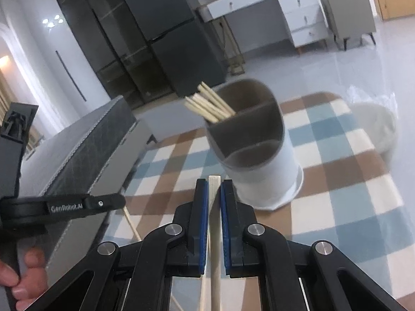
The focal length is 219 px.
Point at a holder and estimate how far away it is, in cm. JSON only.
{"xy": [262, 178], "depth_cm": 27.5}
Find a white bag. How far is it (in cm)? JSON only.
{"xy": [379, 124], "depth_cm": 53.1}
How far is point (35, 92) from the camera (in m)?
2.119
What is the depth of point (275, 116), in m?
0.297
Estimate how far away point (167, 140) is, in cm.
67.8
